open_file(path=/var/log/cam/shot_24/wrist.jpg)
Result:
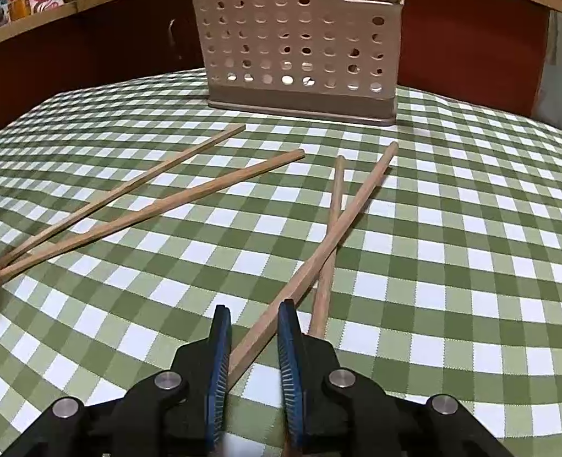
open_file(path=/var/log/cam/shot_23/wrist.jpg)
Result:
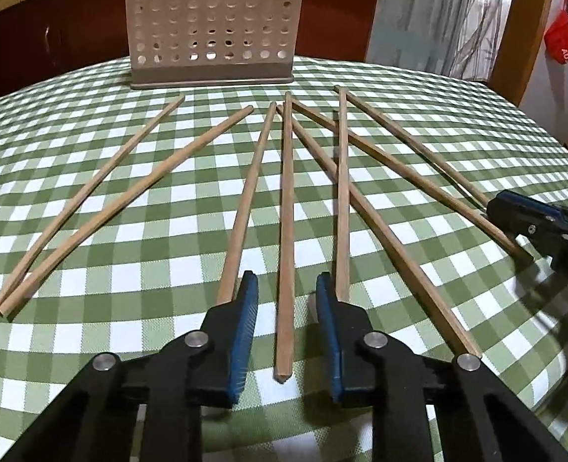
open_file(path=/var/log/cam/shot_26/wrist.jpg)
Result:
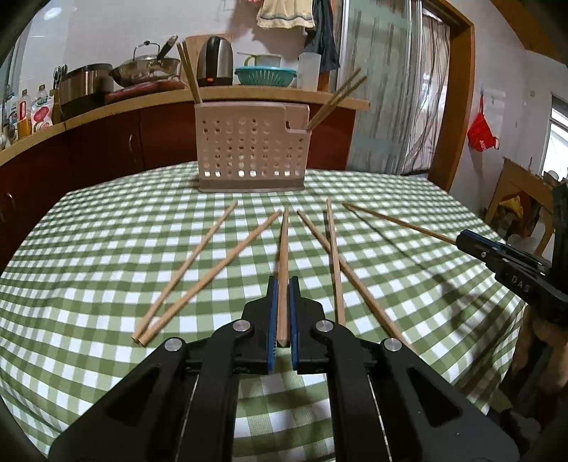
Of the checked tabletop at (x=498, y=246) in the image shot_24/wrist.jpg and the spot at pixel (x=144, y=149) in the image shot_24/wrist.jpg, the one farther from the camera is the spot at pixel (x=144, y=149) in the image shot_24/wrist.jpg.
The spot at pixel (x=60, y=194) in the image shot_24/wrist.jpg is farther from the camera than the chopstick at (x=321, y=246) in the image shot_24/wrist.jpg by 6.0 centimetres.
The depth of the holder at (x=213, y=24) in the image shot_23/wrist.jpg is 24.4 centimetres.
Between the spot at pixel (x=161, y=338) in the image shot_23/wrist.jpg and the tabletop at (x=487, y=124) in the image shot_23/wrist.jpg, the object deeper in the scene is the tabletop at (x=487, y=124) in the image shot_23/wrist.jpg.
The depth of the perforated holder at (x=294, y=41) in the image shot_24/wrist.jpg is 24.5 centimetres.
